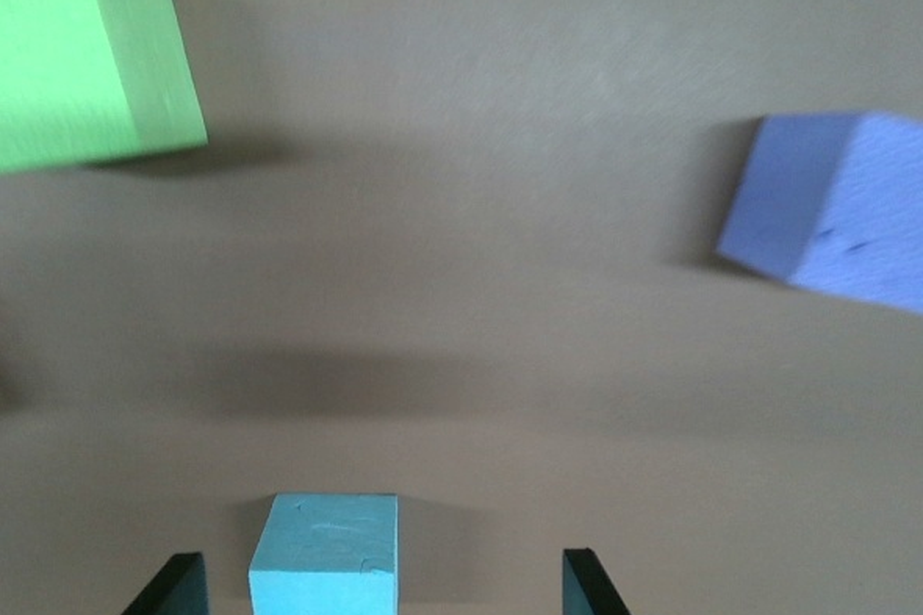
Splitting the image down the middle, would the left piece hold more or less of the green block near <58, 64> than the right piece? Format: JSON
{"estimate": "more"}
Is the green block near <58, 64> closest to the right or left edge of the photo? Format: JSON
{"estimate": "left"}
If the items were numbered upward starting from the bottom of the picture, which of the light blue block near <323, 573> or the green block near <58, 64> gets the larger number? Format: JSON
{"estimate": "the green block"}
